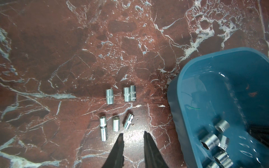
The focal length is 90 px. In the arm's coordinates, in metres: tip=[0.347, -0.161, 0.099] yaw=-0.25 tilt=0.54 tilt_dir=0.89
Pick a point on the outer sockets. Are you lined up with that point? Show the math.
Outer sockets: at (115, 124)
Where the gripper would land: (123, 113)
Offset right in the picture ≈ -0.014 m
Offset up in the picture ≈ -0.013 m
Picture right, in the arm's axes = (cos(yaw), sin(yaw)) = (cos(-0.25), sin(-0.25)) = (0.969, -0.247)
Picture up, in the arm's axes = (-sin(yaw), cos(yaw)) = (0.247, 0.969)
Move = offset right · picture right + offset up · picture up = -0.014 · (0.969, -0.247) + (-0.013) · (0.247, 0.969) = (-0.017, -0.009) m
New position = tip + move = (0.347, -0.161) + (-0.017, -0.009) = (0.330, -0.170) m
Distance to move = √((-0.017)² + (-0.009)²) = 0.019 m
Lined up (within 0.02 m)? 0.019 < 0.02, so yes
